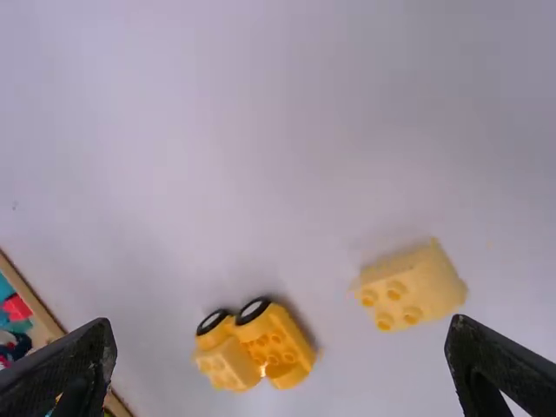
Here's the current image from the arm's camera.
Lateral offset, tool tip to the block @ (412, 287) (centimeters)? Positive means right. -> 6.4
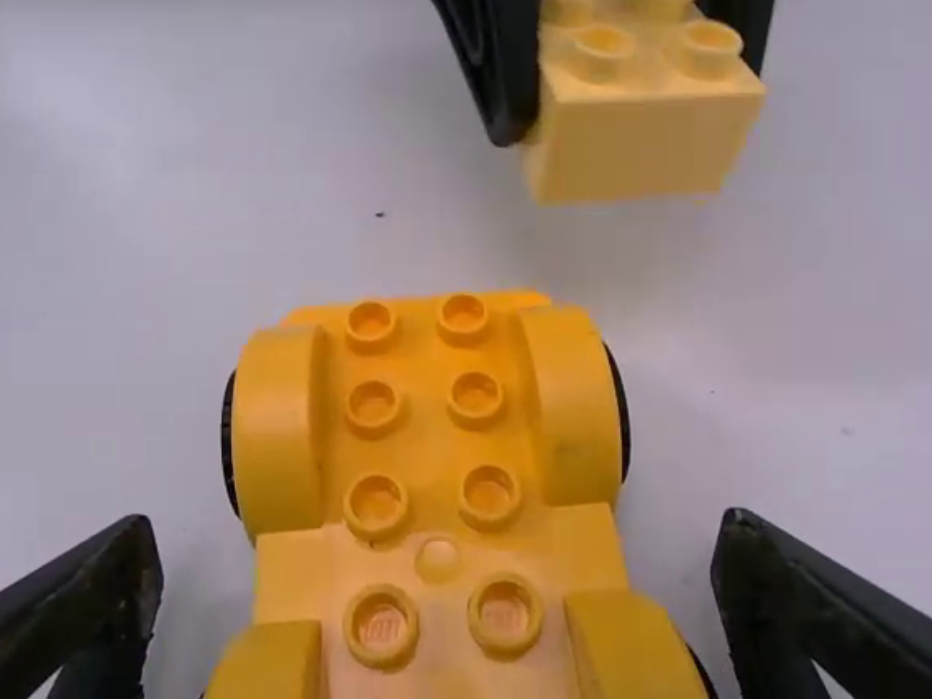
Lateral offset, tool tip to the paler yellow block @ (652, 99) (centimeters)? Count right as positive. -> 3.0
